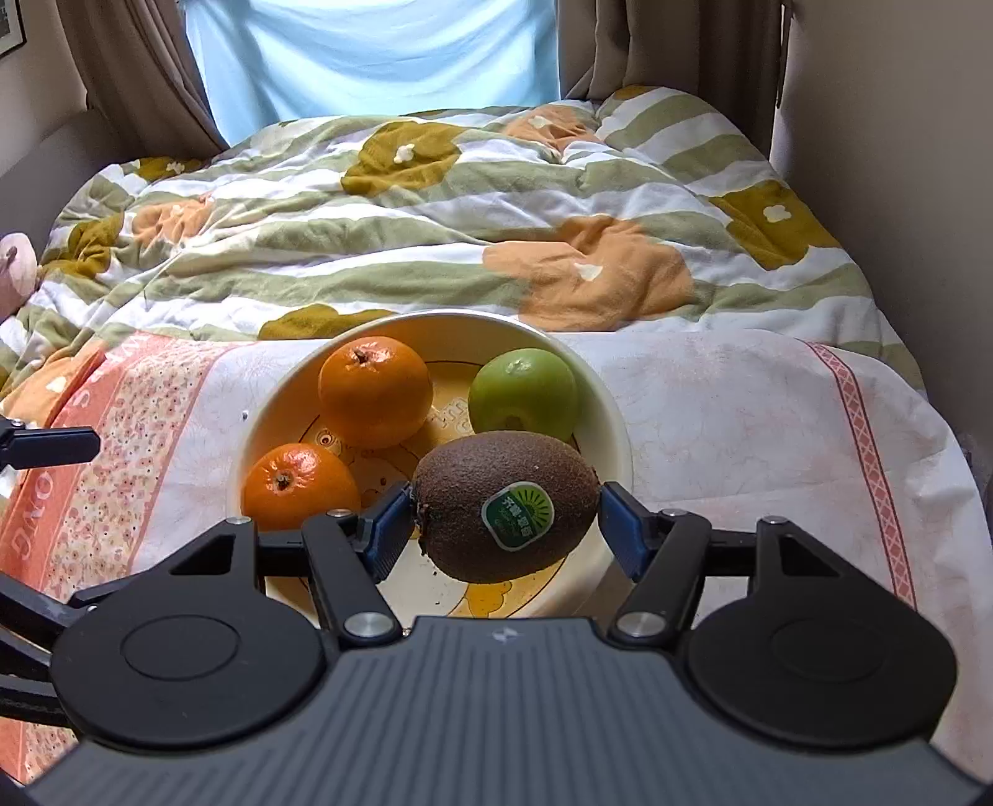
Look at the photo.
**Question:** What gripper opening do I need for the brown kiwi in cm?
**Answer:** 5.2

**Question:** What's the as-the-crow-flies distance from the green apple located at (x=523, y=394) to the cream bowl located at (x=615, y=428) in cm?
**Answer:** 4.6

